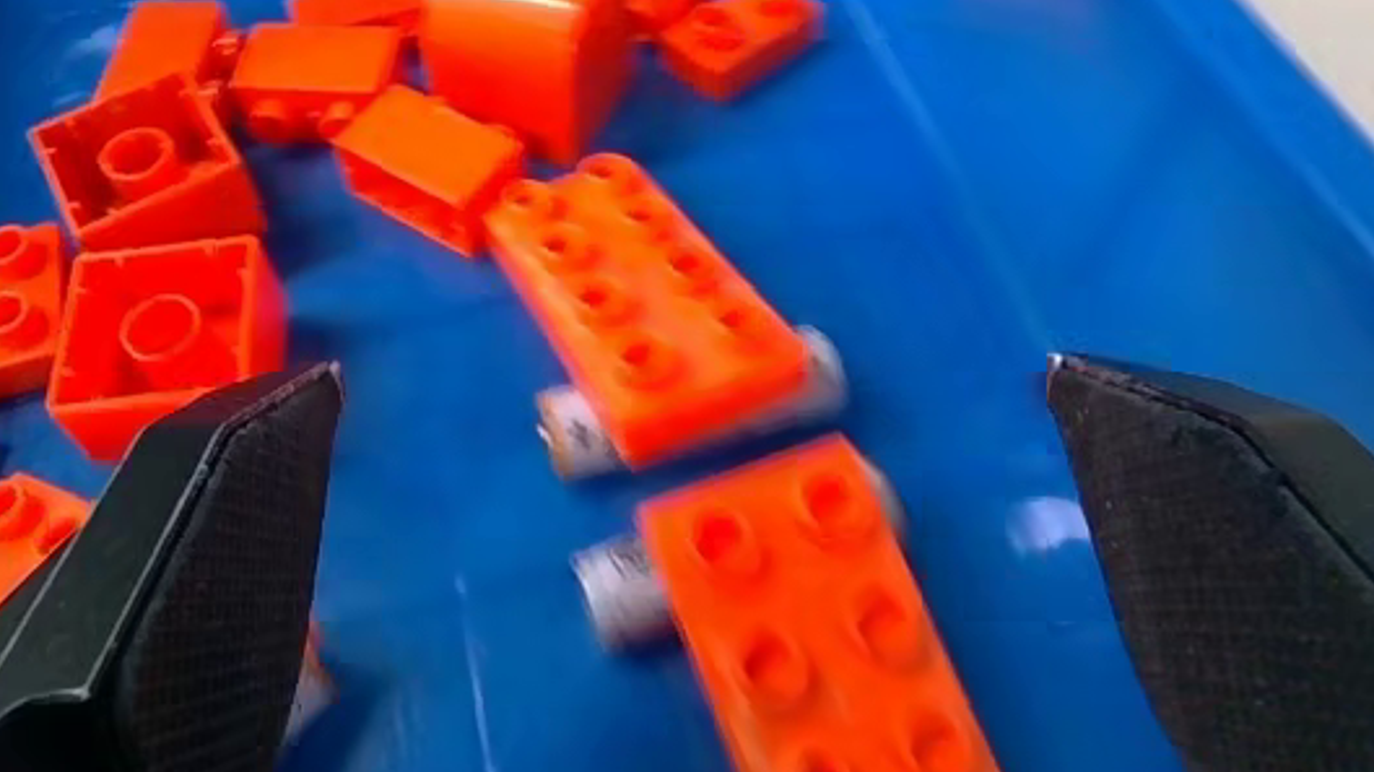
Operator: Determine whether the orange brick @ 671,344 is wider than 50 millimeters.
(A) Yes (B) No
Robot: B
